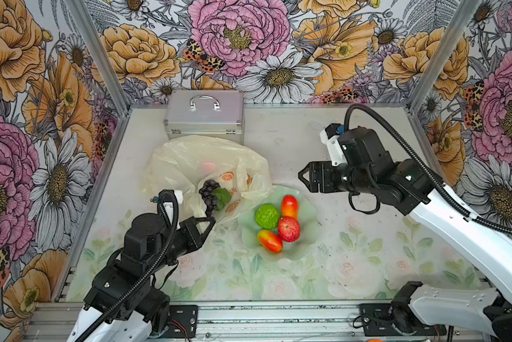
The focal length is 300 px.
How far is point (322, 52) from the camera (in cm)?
110.0
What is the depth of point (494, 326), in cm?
45.5
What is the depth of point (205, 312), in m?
0.792
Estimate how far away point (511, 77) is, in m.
0.810
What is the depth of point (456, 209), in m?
0.458
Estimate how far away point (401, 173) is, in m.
0.499
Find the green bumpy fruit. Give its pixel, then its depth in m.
(266, 215), 0.873 m
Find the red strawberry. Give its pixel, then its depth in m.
(289, 229), 0.843 m
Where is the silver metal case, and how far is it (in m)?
(189, 112), 1.016 m
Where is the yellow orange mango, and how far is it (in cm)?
(270, 240), 83.9 cm
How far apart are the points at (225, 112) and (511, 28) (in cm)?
83.8
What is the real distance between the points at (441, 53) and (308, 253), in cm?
83.1
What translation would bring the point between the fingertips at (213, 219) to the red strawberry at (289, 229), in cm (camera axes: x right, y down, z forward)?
19.6, 5.8, 10.3
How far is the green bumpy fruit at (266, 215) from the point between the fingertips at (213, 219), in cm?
19.0
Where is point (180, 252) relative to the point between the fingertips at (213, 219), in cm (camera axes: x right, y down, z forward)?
-5.4, 3.9, -10.5
